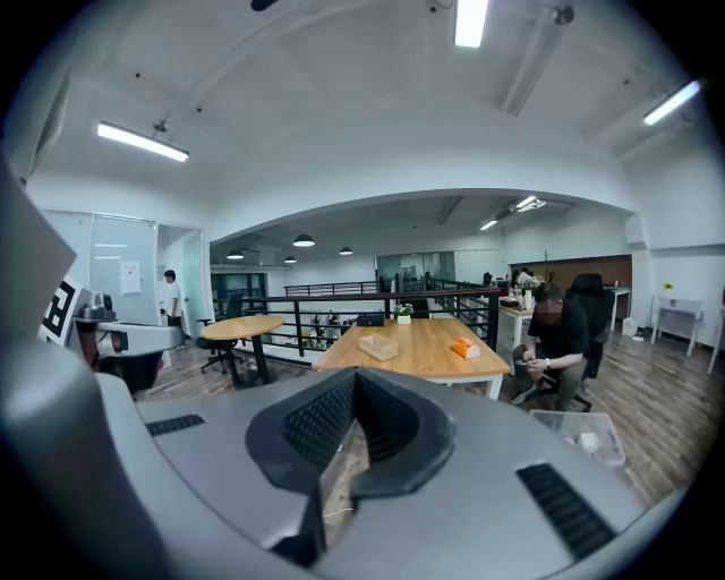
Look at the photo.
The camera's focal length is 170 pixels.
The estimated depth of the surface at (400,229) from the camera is 617.5cm.
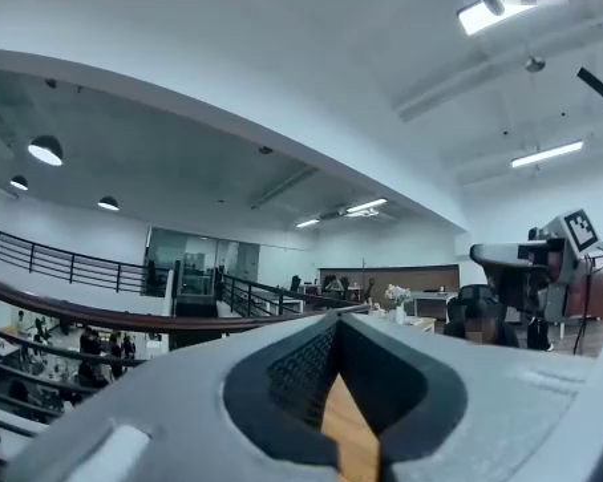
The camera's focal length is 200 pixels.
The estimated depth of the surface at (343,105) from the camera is 171.0cm.
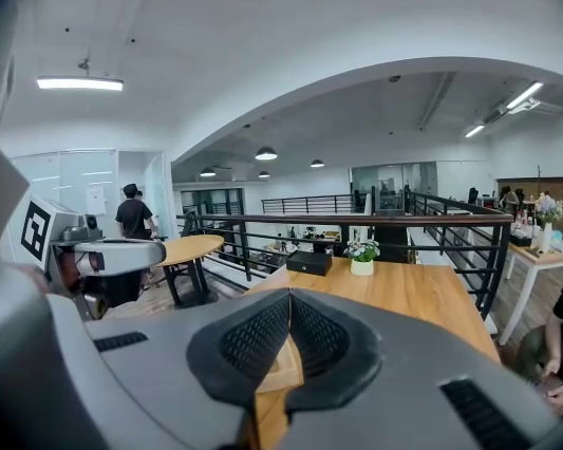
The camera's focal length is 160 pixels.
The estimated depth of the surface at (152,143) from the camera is 255.7cm.
